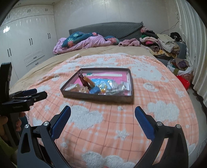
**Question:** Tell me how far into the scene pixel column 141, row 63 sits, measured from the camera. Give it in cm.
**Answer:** 57.8

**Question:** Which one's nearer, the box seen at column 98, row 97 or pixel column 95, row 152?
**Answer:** pixel column 95, row 152

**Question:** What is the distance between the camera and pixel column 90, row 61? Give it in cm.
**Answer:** 70.5

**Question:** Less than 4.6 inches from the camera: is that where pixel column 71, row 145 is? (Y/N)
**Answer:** N

